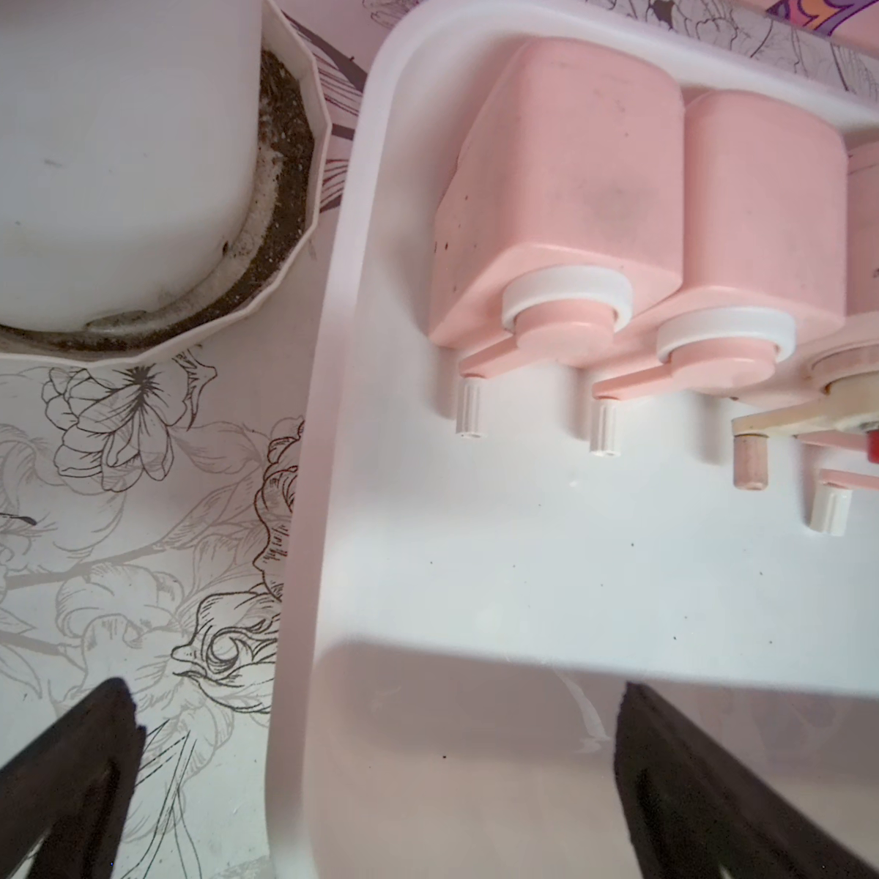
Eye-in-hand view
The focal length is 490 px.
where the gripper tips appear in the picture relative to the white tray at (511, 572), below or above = below
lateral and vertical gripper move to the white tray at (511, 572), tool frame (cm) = 5 right, 4 down
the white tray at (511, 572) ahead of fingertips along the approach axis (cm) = 8
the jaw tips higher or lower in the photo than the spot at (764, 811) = higher
